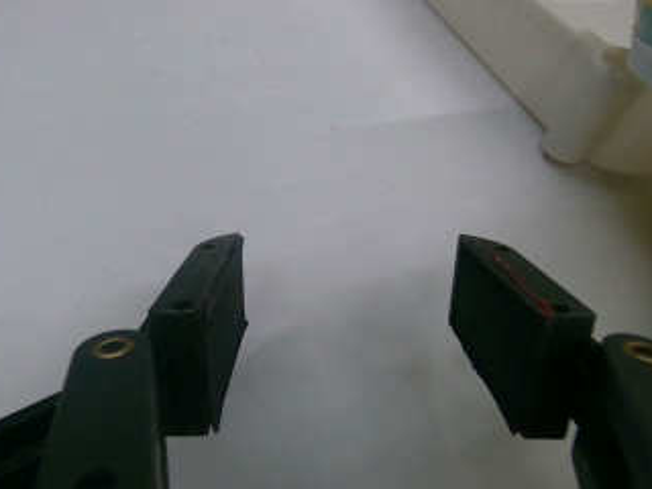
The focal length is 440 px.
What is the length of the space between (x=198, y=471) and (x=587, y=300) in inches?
4.53

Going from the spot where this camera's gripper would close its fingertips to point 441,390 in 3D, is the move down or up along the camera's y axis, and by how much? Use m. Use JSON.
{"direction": "down", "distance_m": 0.029}

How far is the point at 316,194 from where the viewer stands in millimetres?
147

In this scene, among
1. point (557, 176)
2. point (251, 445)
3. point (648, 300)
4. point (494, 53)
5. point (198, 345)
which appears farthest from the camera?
point (494, 53)

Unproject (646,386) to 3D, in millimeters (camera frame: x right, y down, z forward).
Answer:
(43, 19, 61)

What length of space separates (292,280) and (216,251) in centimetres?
4.2

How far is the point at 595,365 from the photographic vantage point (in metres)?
0.069

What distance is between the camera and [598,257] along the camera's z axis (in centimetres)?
14.1

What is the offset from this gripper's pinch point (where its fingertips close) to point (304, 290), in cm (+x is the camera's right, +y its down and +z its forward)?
(-1.1, 0.5, 1.2)

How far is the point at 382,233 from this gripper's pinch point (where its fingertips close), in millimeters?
31

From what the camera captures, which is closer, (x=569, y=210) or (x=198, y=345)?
(x=198, y=345)

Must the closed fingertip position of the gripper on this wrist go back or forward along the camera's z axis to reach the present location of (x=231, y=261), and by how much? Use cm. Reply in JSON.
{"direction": "back", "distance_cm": 2.7}

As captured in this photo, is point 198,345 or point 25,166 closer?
point 198,345

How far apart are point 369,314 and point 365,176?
5.3cm

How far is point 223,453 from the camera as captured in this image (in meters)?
0.099

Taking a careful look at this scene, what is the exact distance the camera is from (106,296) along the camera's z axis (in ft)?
0.389

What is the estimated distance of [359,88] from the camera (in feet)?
0.604

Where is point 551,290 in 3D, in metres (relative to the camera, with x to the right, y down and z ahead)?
(0.038, 0.008, 0.076)

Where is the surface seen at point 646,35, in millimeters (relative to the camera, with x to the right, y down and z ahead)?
(86, -56, 122)

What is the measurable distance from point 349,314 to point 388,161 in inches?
2.49

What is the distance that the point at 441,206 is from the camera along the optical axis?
148 millimetres

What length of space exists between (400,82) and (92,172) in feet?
0.414

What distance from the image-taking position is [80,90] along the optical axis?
0.170 metres

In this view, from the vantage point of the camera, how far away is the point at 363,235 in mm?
139

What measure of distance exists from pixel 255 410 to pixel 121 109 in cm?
12.6

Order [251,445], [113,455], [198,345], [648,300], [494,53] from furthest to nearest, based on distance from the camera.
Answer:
1. [494,53]
2. [648,300]
3. [251,445]
4. [198,345]
5. [113,455]
